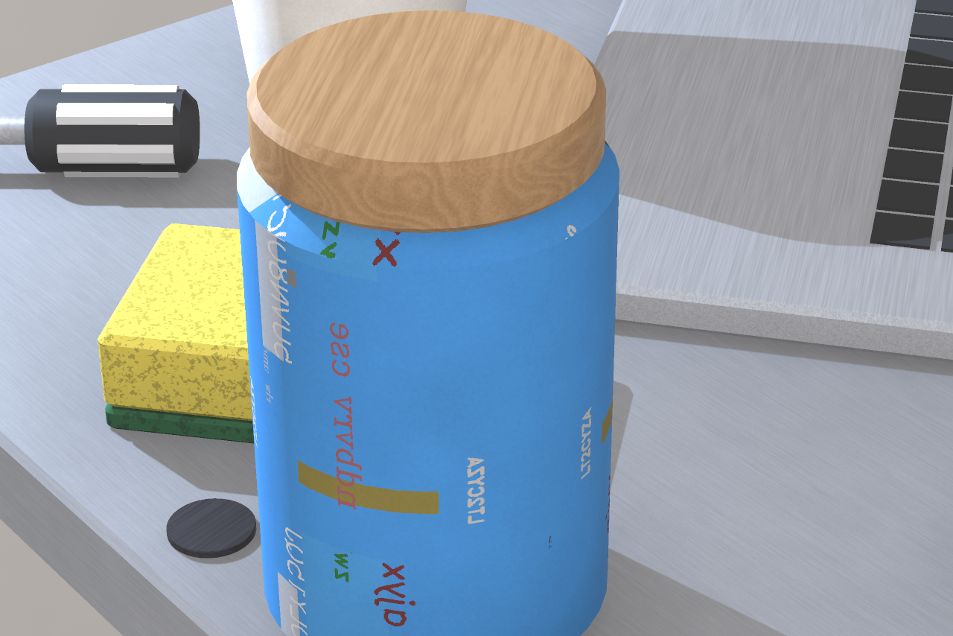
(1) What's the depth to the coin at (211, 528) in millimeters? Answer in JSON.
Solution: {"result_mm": 551}
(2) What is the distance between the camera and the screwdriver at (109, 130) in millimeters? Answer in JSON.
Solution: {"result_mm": 684}
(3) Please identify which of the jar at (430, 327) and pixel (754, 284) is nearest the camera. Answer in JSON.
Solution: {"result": "jar at (430, 327)"}
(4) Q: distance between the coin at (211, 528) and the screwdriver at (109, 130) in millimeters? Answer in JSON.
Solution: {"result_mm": 174}
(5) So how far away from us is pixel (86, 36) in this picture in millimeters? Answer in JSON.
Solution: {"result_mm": 1043}
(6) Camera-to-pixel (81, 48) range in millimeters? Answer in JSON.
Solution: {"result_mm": 1044}
